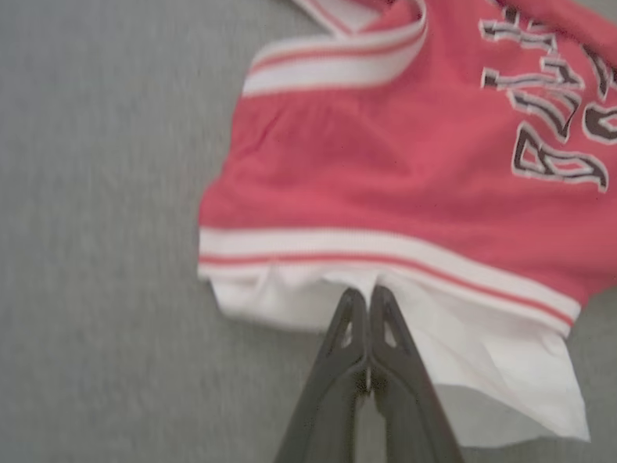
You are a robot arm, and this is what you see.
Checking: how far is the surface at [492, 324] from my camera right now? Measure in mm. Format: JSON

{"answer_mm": 143}

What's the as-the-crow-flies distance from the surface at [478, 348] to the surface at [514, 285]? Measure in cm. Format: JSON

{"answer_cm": 3.5}

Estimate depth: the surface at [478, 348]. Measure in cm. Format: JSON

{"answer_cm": 13.0}

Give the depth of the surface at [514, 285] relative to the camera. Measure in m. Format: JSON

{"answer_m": 0.147}

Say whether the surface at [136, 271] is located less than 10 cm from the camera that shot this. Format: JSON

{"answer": false}

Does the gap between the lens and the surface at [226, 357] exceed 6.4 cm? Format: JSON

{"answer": true}

